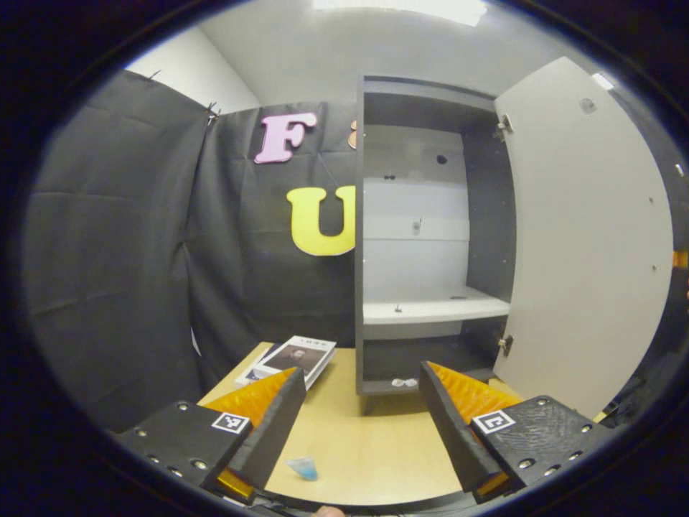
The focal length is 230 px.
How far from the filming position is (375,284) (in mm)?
826

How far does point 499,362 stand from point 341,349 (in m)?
0.778

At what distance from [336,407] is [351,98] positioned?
6.179 ft

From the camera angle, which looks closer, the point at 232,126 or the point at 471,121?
the point at 471,121

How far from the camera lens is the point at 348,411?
614mm

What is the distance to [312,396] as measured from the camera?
69.6 cm

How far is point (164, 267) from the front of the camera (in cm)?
91.8

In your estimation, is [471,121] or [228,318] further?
[228,318]

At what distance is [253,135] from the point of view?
1156 mm

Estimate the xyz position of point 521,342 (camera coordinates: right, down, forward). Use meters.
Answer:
(0.477, 0.262, 0.445)

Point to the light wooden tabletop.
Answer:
(369, 452)

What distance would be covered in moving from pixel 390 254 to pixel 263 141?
1.082 m

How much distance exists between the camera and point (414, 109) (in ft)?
1.941

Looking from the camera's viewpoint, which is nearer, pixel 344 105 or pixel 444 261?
pixel 444 261

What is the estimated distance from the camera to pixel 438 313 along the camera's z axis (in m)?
0.536

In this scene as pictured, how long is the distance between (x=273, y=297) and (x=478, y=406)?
1130 millimetres

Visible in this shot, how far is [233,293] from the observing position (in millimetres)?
1116

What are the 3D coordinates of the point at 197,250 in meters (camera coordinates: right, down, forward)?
(-0.830, -0.050, 1.103)
